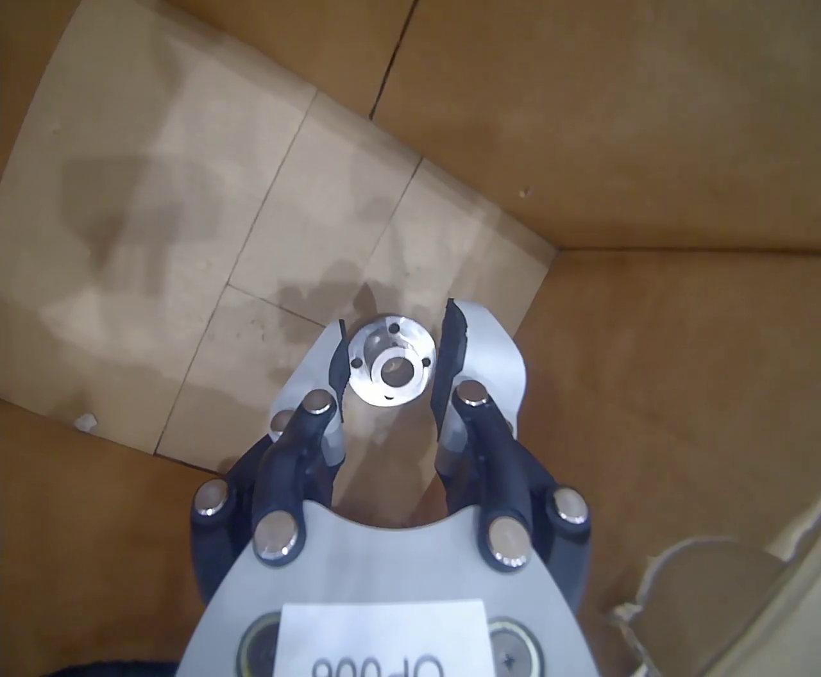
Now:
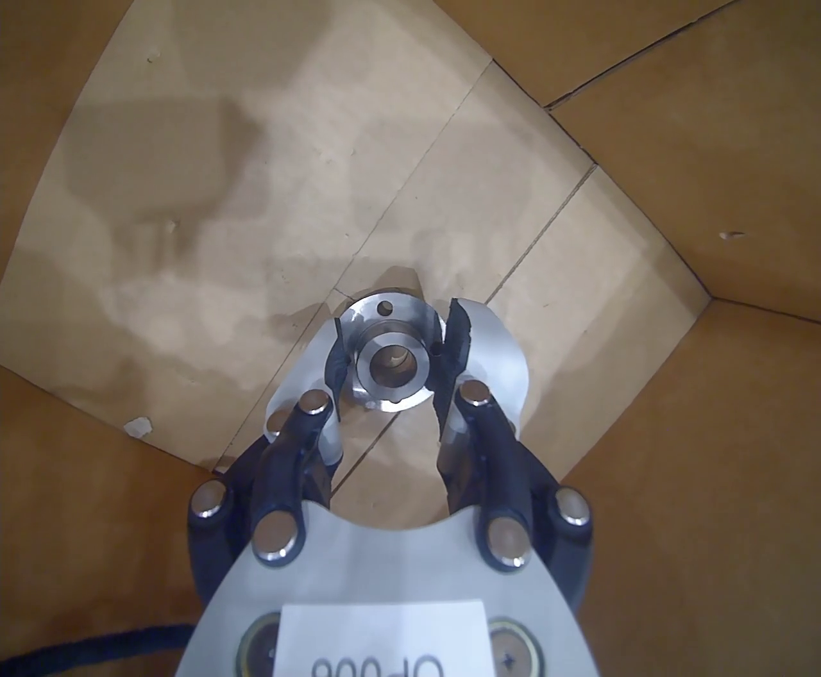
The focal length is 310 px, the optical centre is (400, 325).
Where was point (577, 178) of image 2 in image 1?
[412, 170]
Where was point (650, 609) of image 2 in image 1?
hidden
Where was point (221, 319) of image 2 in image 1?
[138, 321]
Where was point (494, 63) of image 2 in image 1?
[321, 92]
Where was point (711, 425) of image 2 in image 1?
[556, 349]
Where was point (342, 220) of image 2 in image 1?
[222, 229]
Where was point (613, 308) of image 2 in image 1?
[470, 269]
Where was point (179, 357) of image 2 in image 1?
[110, 357]
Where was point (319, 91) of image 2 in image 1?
[186, 134]
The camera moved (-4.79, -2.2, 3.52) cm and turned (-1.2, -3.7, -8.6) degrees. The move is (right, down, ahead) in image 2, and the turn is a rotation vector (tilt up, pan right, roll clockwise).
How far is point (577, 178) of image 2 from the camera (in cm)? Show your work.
In image 1: (412, 170)
Lens distortion: small
With the camera's turn undone = (412, 170) rotated by (1.2, 3.7, 8.6) degrees = (456, 166)
Disparity in x = 456 - 577 = -121 px
Pixels from centre = 456 - 400 = 56 px
Depth = (focal length · move right - pixels from centre · move ahead) / disparity = (310 · (-4.79) - 56 · 3.52) / (-121) = (-1484.9 - 197.12) / (-121) = -1682.02 / (-121) = 13.9 cm
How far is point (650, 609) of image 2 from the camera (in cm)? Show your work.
In image 1: hidden, so can't triangulate
Depth ≈ 11.3 cm
